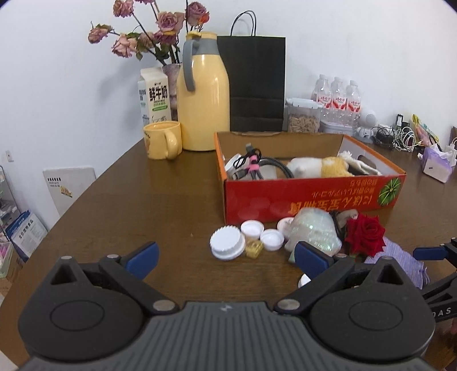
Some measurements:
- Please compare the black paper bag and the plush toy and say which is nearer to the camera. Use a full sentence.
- Looking at the black paper bag and the plush toy, the camera sits closer to the plush toy.
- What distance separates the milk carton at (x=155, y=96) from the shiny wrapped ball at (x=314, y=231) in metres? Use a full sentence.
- A straight line from the milk carton to the shiny wrapped ball would be 0.554 metres long.
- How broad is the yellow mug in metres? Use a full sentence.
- The real width of the yellow mug is roughly 0.092 metres.
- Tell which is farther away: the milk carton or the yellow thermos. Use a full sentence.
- For the milk carton versus the yellow thermos, the deeper object is the milk carton.
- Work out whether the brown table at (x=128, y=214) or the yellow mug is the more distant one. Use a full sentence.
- In terms of distance to the camera, between the brown table and the yellow mug the larger belongs to the yellow mug.
